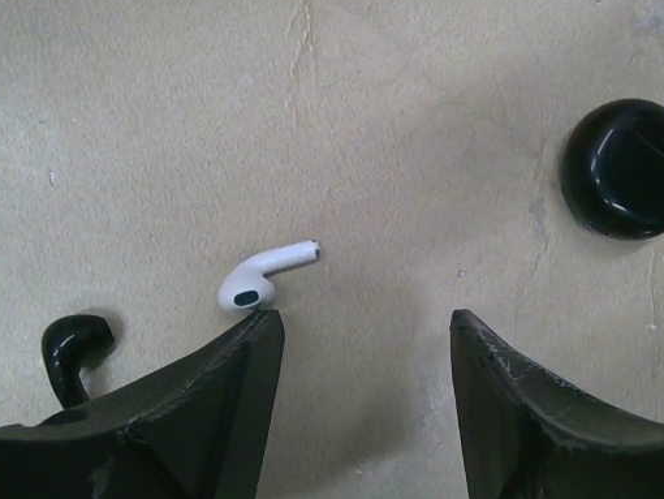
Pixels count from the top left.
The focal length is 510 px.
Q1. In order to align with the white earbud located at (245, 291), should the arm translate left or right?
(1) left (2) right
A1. 1

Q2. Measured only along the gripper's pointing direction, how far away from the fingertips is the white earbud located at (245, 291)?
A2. 0.008 metres

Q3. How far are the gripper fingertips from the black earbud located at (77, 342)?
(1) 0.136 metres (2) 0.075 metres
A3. 2

